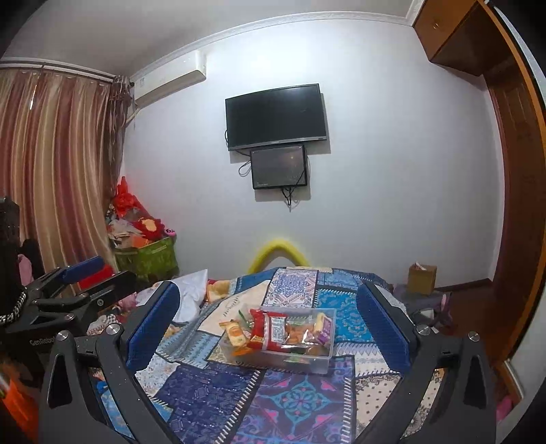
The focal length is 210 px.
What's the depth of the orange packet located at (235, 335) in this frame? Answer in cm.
41.8 centimetres

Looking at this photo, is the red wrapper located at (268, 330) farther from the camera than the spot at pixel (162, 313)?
yes

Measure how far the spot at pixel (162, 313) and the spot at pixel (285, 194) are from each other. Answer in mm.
1481 millimetres

